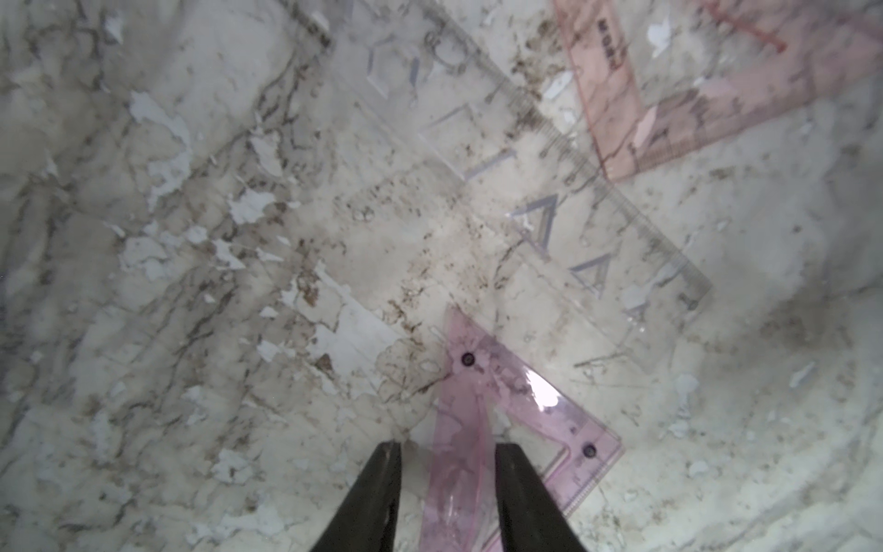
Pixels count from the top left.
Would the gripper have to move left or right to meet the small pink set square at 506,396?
Right
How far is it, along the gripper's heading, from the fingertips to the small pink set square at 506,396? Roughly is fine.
9 millimeters
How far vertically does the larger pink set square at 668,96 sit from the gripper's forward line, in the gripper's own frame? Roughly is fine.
92 millimeters up
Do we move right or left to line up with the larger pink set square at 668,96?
Right
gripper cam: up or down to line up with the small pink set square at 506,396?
Up
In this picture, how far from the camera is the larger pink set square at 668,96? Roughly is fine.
85 millimeters
